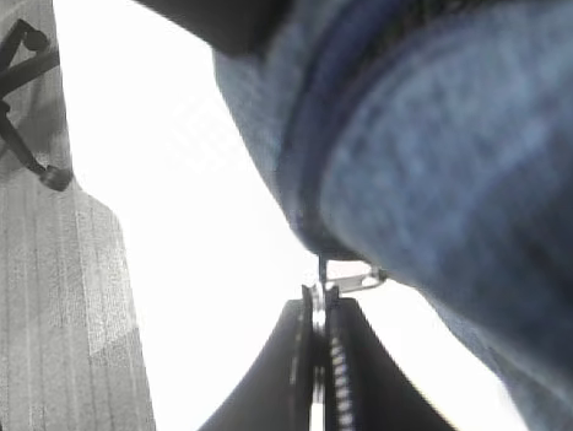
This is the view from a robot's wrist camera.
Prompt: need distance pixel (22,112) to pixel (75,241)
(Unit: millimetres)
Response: About 639 millimetres.

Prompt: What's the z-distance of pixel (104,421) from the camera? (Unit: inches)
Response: About 48.3 inches.

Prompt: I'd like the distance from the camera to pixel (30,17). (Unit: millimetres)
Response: About 2222 millimetres.

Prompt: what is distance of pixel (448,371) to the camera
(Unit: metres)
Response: About 0.200 metres.

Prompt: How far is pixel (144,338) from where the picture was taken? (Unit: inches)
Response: About 10.9 inches.

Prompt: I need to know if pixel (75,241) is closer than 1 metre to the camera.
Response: No.

